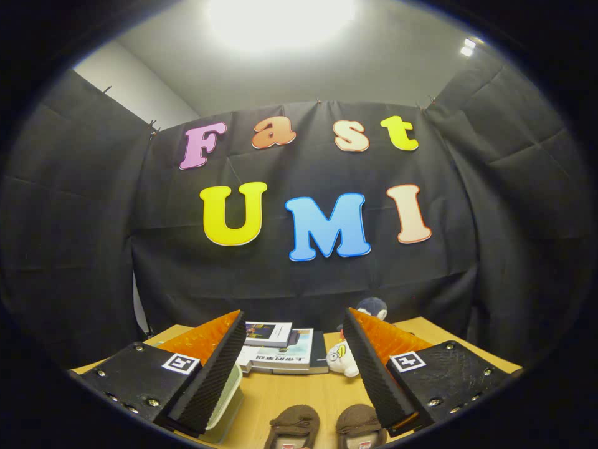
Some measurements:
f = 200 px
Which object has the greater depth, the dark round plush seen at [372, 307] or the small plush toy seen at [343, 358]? the dark round plush
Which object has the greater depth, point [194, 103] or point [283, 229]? point [194, 103]
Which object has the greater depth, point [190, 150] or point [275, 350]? point [190, 150]
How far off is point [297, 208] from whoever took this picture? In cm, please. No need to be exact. roughly 91cm
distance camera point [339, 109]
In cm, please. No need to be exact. roughly 104cm
